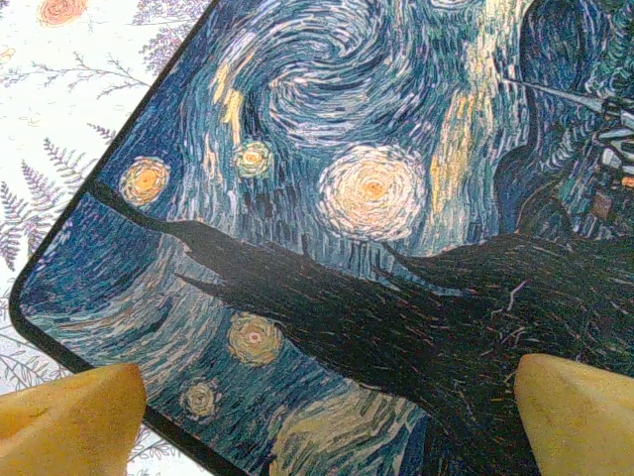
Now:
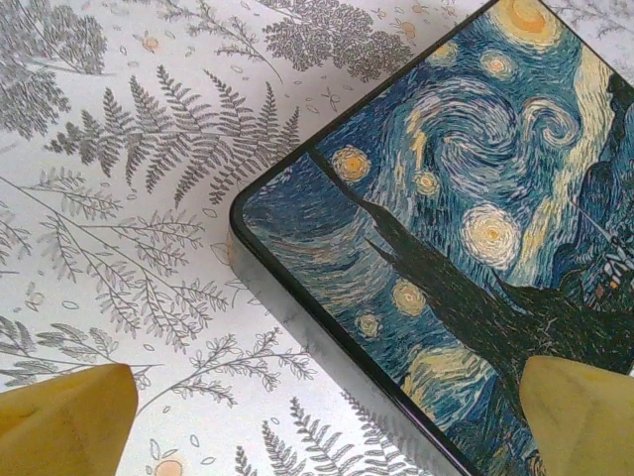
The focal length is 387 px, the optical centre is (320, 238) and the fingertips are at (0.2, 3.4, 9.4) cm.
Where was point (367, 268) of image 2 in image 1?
[185, 316]
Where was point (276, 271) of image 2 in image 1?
[69, 363]
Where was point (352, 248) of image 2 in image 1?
[161, 296]
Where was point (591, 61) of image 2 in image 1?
out of view
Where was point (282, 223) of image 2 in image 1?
[68, 297]
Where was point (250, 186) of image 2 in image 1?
[26, 267]
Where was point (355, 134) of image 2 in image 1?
[144, 139]
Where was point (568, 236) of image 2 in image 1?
[514, 136]
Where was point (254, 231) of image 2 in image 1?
[35, 322]
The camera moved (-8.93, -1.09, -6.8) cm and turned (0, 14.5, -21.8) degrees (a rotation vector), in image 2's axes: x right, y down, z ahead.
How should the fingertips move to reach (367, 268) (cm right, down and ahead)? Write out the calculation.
In image 1: (185, 316)
Lens distortion: small
With the camera's turn undone = (185, 316) rotated by (0, -14.5, 21.8) degrees = (40, 243)
Parallax in x = 40 - 367 = -327 px
Pixels from centre = 40 - 320 = -280 px
Depth = (focal length * move right - pixels from centre * move ahead) / parallax = (387 * (-8.93) - (-280) * (-6.8)) / (-327) = (-3455.91 - 1904) / (-327) = -5359.91 / (-327) = 16.4 cm
Right of the camera = (x - centre x) * depth / focal length = (367 - 320) * 16.4 / 387 = 2.0 cm
Down from the camera = (y - centre y) * depth / focal length = (268 - 238) * 16.4 / 387 = 1.3 cm
From the fingertips = (right, down, depth) - fingertips = (2.0, 1.3, 16.4) - (0.2, 3.4, 9.4) = (1.8, -2.1, 7.0) cm
Between the fingers? no
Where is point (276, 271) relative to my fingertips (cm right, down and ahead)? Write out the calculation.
In image 1: (69, 363)
Lens distortion: small
With the camera's turn undone = (69, 363) rotated by (0, -14.5, 21.8) degrees = (-140, 245)
Parallax in x = -140 - 276 = -416 px
Pixels from centre = -140 - 320 = -460 px
Depth = (focal length * move right - pixels from centre * move ahead) / parallax = (387 * (-8.93) - (-460) * (-6.8)) / (-416) = (-3455.91 - 3128) / (-416) = -6583.91 / (-416) = 15.8 cm
Right of the camera = (x - centre x) * depth / focal length = (276 - 320) * 15.8 / 387 = -1.8 cm
Down from the camera = (y - centre y) * depth / focal length = (271 - 238) * 15.8 / 387 = 1.3 cm
From the fingertips = (right, down, depth) - fingertips = (-1.8, 1.3, 15.8) - (0.2, 3.4, 9.4) = (-2.0, -2.1, 6.4) cm
Between the fingers? no
